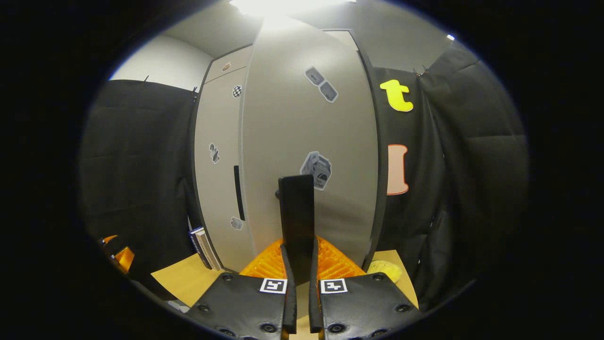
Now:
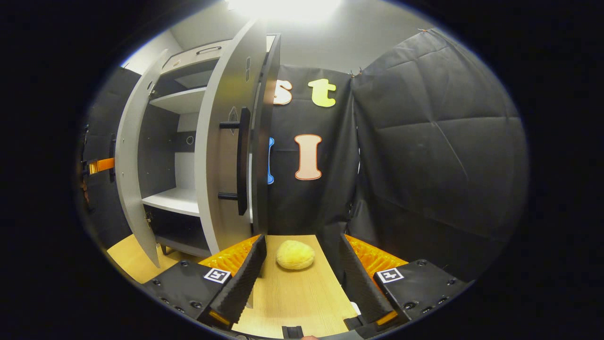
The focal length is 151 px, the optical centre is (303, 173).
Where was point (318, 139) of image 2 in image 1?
[404, 149]
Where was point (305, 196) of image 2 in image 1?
[391, 210]
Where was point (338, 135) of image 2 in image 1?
[421, 144]
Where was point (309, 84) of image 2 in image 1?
[381, 86]
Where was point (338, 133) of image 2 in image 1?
[420, 141]
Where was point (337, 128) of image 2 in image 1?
[419, 136]
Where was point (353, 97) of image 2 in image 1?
[428, 98]
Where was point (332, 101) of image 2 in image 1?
[409, 104]
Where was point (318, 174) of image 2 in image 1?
[405, 187]
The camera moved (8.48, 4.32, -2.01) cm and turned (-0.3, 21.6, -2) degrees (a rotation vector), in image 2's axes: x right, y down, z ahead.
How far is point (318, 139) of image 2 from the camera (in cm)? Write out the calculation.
In image 1: (404, 149)
Lens distortion: too large to triangulate
Depth by eye ≈ 42.2 cm
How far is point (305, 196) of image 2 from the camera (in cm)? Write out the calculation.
In image 1: (391, 210)
Lens distortion: too large to triangulate
Depth by eye ≈ 43.2 cm
